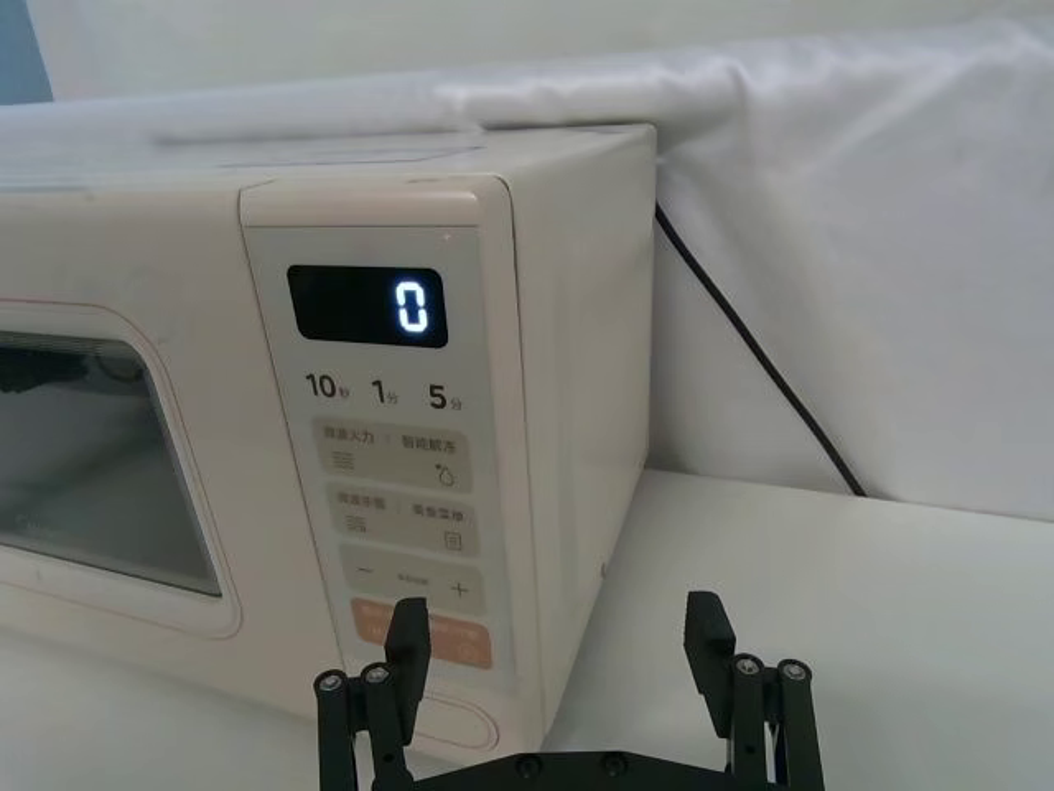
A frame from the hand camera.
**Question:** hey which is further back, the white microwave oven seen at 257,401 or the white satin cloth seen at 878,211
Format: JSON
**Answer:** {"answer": "white satin cloth"}

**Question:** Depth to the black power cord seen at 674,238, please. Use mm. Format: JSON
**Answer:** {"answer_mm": 442}

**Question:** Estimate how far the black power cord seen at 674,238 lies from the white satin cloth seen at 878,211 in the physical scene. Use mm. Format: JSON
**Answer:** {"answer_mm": 124}

